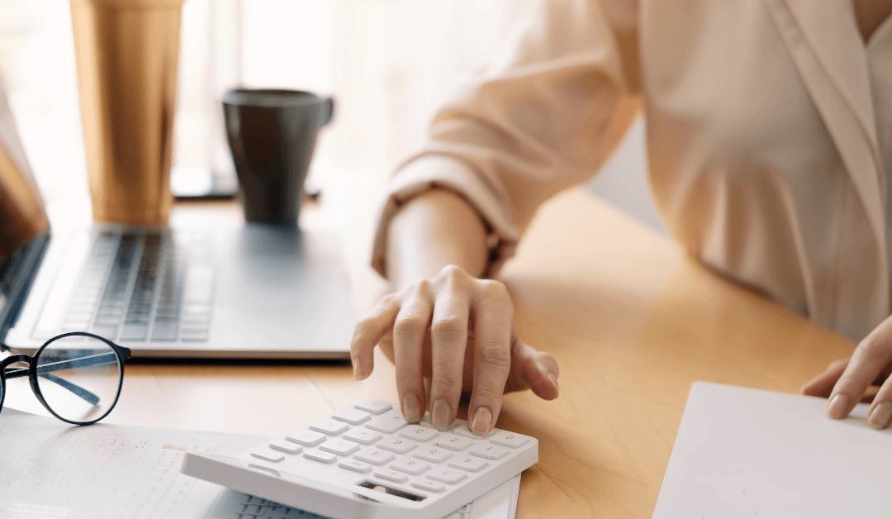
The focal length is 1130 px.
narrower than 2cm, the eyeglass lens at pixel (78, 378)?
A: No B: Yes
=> A: No
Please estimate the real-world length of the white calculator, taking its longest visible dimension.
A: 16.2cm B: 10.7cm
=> A: 16.2cm
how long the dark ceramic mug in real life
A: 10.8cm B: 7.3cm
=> A: 10.8cm
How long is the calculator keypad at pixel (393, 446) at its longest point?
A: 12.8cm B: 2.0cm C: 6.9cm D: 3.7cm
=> A: 12.8cm
